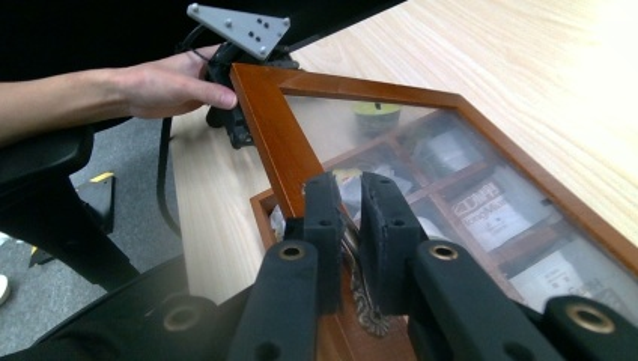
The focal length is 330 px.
[request] How far is the spot at x=224, y=103 located from the spot at x=152, y=188 (millimetres)?
[reply] 1315 millimeters
[request] how far away is the spot at x=224, y=103 from the camera in this shot
I need it in millimetres.
[reply] 309 millimeters
[request] the spot at x=549, y=139 vs the spot at x=131, y=259, which is further away
[reply] the spot at x=131, y=259
[request] Seen from the camera, which is farther off, the spot at x=563, y=21 or the spot at x=616, y=131?
[reply] the spot at x=563, y=21
[request] The spot at x=152, y=188 is how far from the camera (millimetres)?
[reply] 1448 millimeters
